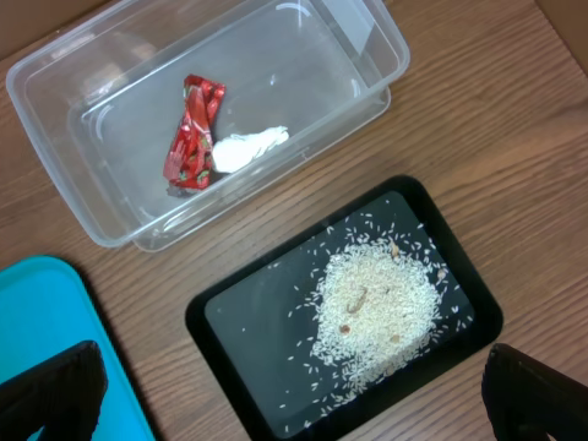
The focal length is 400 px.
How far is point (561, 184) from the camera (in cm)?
43.5
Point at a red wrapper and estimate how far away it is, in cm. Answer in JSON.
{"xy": [188, 164], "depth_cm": 39.8}
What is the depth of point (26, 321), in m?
0.423
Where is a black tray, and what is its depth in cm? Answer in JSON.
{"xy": [248, 332], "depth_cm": 42.1}
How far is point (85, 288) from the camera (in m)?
0.413
